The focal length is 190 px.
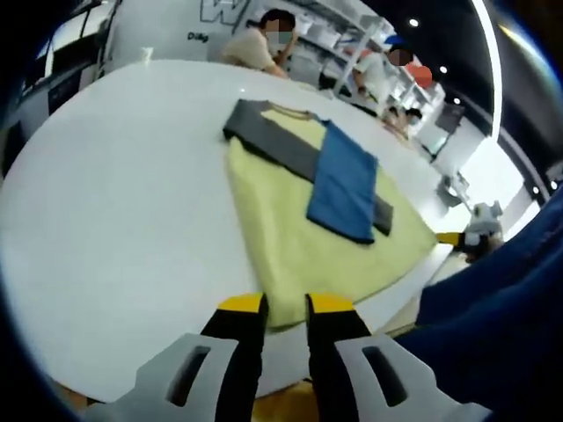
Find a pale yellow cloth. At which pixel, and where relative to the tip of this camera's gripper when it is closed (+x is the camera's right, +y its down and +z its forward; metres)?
[299,229], offset (0.016, -0.034, 0.057)

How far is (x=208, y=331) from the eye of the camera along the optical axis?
65 millimetres

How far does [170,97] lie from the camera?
28.2 centimetres

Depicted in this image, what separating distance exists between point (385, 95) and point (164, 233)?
6.642 feet

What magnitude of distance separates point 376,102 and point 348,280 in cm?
184.0

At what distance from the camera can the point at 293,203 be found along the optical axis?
0.201m

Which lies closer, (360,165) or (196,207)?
(196,207)

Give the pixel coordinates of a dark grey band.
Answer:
[273,136]

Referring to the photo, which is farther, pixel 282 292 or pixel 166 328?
pixel 282 292

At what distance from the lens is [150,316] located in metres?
0.083

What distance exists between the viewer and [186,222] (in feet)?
0.460

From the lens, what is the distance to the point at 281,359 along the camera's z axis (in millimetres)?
99

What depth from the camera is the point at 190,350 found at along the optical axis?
0.160ft

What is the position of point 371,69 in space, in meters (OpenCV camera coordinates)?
(0.816, -1.357, 1.261)

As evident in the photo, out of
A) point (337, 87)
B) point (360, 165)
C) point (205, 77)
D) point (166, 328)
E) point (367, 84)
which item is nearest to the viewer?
point (166, 328)

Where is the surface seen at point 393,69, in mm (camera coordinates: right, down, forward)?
(1047, -1394, 1189)

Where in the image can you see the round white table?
[114, 202]

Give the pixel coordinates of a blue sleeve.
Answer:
(493, 299)

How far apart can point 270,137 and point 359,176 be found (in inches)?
6.69

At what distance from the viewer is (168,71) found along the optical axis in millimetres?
426

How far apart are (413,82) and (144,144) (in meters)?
4.058
